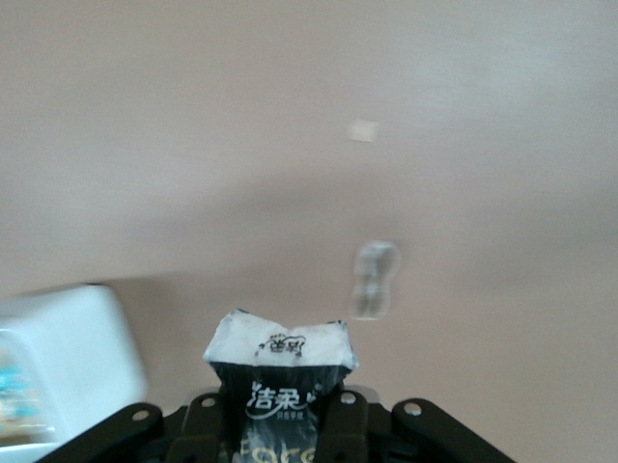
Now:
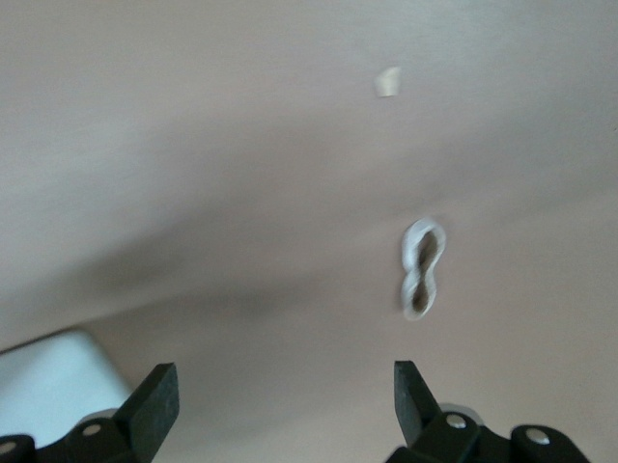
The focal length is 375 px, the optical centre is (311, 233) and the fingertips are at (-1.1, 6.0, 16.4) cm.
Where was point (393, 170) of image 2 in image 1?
[362, 197]
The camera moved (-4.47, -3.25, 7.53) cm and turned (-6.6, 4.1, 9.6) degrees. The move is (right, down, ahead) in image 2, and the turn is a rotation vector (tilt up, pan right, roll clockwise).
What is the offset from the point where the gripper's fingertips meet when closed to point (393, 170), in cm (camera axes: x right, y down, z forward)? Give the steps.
In image 1: (362, 197)
Lens distortion: small
Corrected for the turn = (362, 197) rotated by (6.6, -4.1, -9.6) degrees = (325, 147)
Shift in x = 325 - 393 = -68 px
Pixels from centre = 325 - 311 = 14 px
Depth = (focal length * move right - pixels from centre * move ahead) / shift = (375 * (-4.47) - 14 * 7.53) / (-68) = (-1676.25 - 105.42) / (-68) = -1781.67 / (-68) = 26.2 cm
Right of the camera = (x - centre x) * depth / focal length = (393 - 311) * 26.2 / 375 = 5.7 cm
Down from the camera = (y - centre y) * depth / focal length = (170 - 233) * 26.2 / 375 = -4.4 cm
From the fingertips = (right, down, depth) - fingertips = (5.7, -4.4, 26.2) - (-1.1, 6.0, 16.4) = (6.8, -10.4, 9.8) cm
Between the fingers? no
